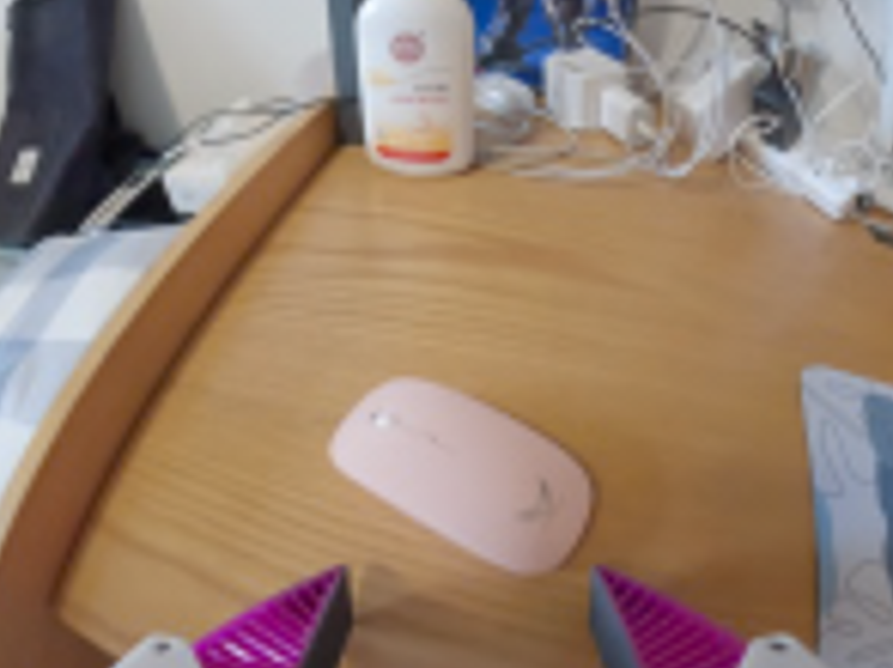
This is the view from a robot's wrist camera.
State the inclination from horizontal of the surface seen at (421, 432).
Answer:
Approximately 9 degrees
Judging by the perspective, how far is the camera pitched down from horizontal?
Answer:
Approximately 48 degrees
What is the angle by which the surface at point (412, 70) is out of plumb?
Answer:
Approximately 1 degree
